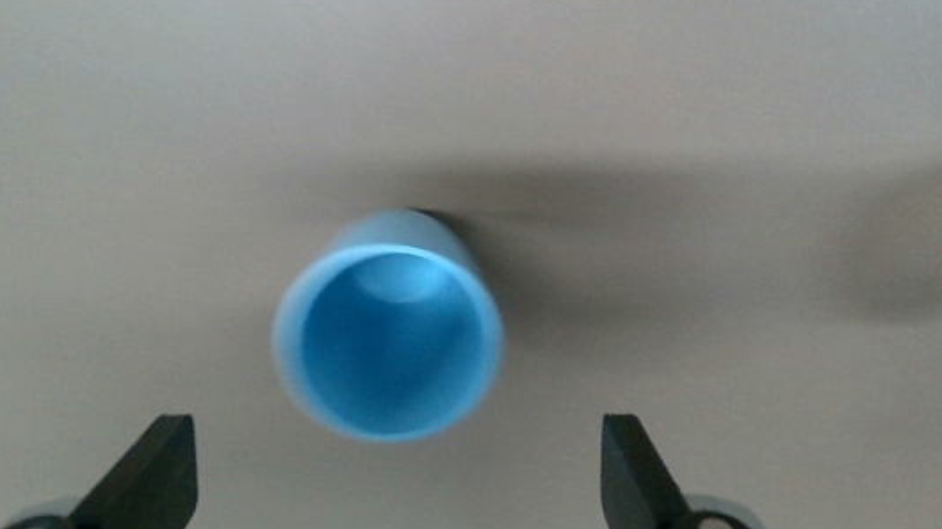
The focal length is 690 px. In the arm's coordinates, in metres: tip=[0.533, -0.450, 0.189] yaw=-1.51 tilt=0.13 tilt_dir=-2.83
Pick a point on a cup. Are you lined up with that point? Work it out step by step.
Cup: pixel (389, 348)
Where the gripper would land: (409, 221)
Gap right in the image ~ -0.012 m
Gap up in the image ~ -0.057 m
Image right, in the arm's axes = (cos(yaw), sin(yaw)) = (cos(-1.51), sin(-1.51)) = (0.061, -0.998)
Image up, in the arm's axes = (-sin(yaw), cos(yaw)) = (0.998, 0.061)
Move = gap right * image right + gap up * image up = -0.012 * (0.061, -0.998) + (-0.057) * (0.998, 0.061) = (-0.058, 0.008) m
New position = tip + move = (0.533, -0.450) + (-0.058, 0.008) = (0.475, -0.442) m
Length of the move = sqrt((-0.058)**2 + 0.008**2) = 0.059 m
Lined up (within 0.02 m)? 0.059 >= 0.02, so no
